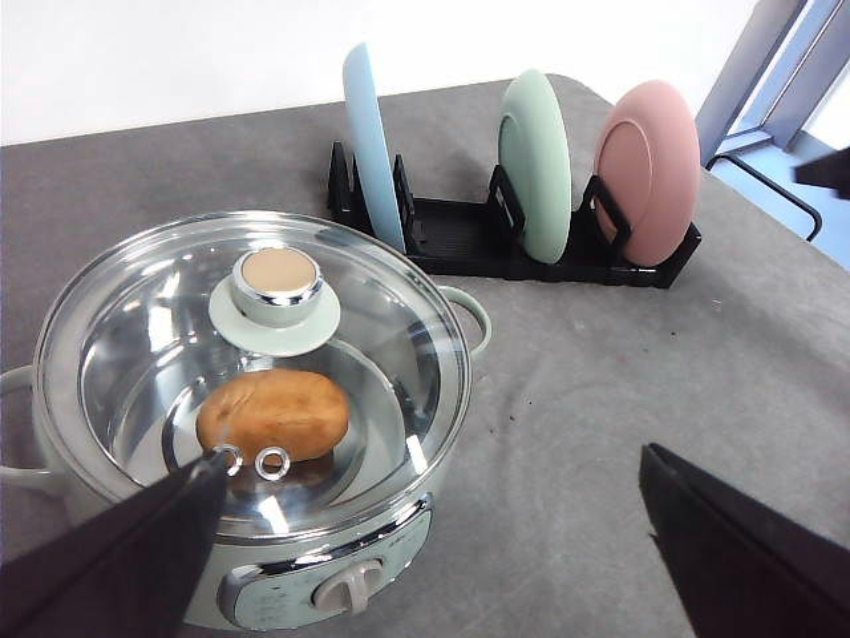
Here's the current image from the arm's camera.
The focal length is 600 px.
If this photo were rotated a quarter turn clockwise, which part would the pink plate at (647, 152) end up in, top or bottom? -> bottom
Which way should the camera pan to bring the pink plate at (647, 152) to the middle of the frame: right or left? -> right
